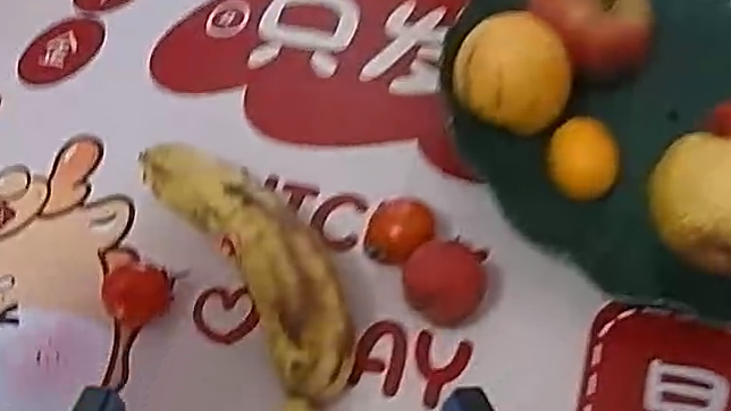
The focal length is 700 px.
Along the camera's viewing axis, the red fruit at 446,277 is 0.255 metres out.
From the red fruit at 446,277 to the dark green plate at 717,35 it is 0.238 metres.
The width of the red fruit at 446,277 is 0.032 metres.
